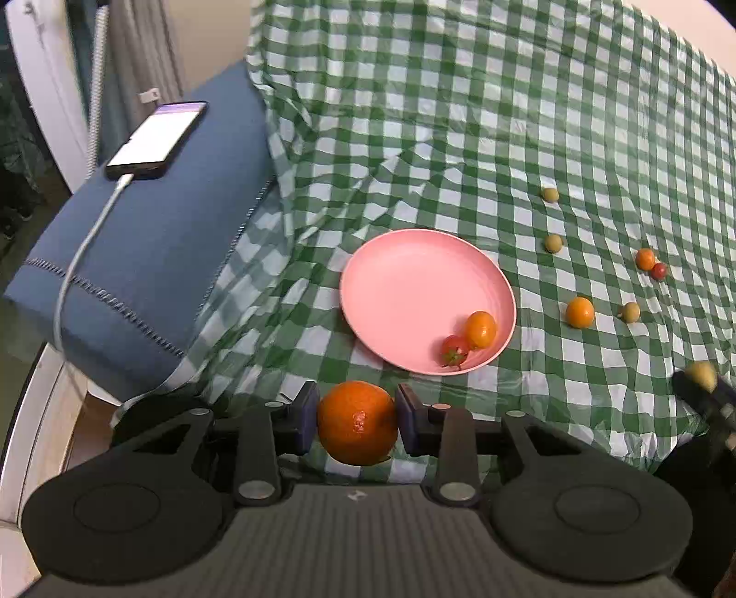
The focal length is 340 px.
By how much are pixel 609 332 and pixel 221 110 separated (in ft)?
1.937

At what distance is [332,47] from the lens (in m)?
0.496

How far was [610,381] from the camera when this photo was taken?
1.045 feet

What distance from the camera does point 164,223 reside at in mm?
269

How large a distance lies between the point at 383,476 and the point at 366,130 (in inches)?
21.63

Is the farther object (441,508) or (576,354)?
(576,354)

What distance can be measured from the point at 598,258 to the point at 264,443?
55.7cm

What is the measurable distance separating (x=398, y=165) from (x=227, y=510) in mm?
554

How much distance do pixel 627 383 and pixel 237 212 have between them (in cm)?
52.0

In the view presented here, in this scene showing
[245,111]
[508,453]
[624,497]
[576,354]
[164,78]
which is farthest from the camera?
[164,78]

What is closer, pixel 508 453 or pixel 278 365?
pixel 508 453

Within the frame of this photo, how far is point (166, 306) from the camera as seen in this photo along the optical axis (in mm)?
266

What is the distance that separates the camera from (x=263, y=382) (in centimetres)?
31.9

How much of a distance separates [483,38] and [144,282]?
0.682 meters

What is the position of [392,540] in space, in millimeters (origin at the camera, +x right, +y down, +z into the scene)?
(5, 38, 46)

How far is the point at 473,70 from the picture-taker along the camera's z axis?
0.509 meters

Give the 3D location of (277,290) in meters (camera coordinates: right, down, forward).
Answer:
(-0.091, -0.019, 0.372)

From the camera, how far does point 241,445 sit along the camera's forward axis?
0.075m

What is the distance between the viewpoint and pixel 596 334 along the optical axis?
36.5cm

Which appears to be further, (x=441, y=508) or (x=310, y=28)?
(x=310, y=28)

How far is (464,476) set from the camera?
0.063 metres

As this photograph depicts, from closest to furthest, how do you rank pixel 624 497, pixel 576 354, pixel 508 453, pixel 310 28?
pixel 624 497 < pixel 508 453 < pixel 576 354 < pixel 310 28

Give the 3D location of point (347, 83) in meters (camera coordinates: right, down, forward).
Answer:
(-0.021, -0.411, 0.533)
